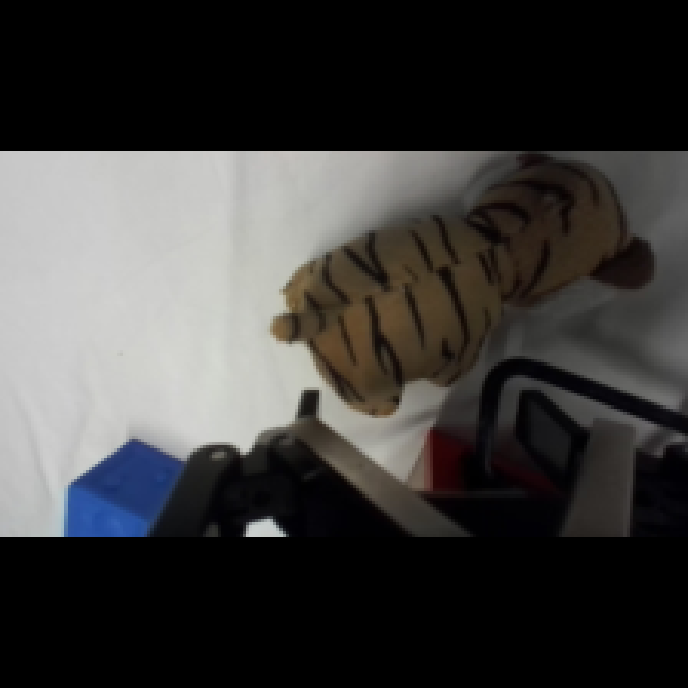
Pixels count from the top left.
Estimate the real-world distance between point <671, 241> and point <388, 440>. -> 16.0 cm
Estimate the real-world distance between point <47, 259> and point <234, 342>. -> 13.4 cm
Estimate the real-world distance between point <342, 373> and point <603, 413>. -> 12.8 cm
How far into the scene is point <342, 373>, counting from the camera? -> 14.4 cm
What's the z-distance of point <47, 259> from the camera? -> 23.4 cm
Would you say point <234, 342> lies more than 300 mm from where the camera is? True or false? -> False
